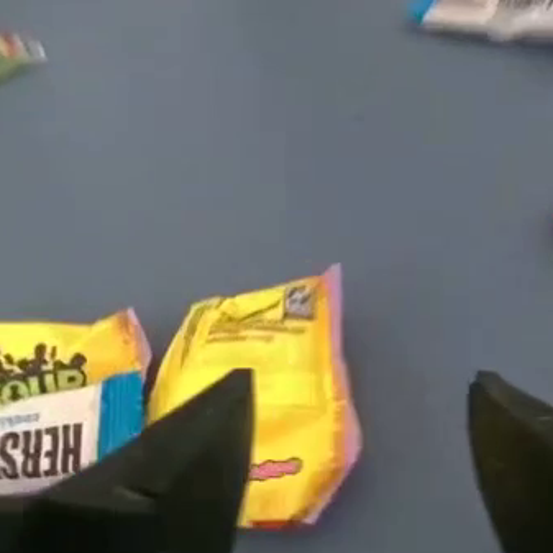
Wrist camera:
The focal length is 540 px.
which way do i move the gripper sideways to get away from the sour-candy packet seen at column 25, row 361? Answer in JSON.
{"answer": "right"}
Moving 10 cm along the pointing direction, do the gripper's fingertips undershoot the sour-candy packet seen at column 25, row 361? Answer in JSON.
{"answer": false}
